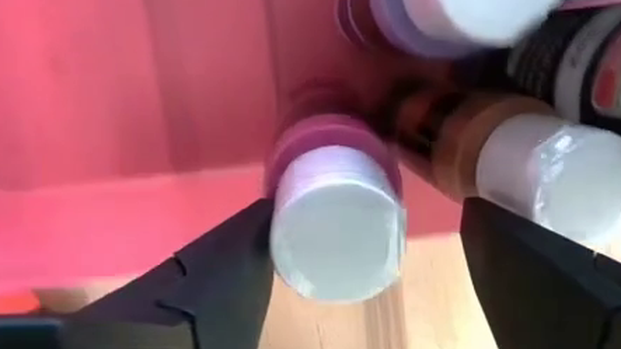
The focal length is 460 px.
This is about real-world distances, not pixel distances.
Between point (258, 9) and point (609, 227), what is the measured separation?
0.136 meters

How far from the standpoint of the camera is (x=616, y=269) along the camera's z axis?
0.067 m

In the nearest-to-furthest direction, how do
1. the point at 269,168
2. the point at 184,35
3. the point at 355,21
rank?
the point at 269,168, the point at 355,21, the point at 184,35

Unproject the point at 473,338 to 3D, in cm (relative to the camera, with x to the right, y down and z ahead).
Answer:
(7.7, 7.7, 21.6)

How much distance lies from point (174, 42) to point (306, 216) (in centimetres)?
11.3

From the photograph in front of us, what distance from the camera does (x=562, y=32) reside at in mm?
103

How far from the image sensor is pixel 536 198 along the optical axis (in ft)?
0.282

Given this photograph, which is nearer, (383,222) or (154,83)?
(383,222)

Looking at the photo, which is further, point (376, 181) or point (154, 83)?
point (154, 83)

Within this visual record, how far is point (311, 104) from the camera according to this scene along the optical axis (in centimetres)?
16.0

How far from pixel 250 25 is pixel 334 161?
98mm

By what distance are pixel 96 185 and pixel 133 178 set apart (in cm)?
1.4

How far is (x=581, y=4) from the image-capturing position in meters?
0.100

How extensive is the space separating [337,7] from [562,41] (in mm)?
87

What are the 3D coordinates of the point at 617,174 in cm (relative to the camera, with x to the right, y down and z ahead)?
(6.0, 0.0, 8.5)

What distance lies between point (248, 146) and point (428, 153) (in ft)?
0.272

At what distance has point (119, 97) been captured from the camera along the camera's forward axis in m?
0.174

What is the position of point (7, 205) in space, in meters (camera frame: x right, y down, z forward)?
(-0.113, 0.011, 0.177)

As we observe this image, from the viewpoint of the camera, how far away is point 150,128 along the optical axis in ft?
0.584

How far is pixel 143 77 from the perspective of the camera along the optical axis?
17.3 centimetres

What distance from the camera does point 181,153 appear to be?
0.595 ft

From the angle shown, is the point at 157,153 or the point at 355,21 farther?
the point at 157,153

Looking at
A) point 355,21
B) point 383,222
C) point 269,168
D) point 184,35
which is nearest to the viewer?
point 383,222
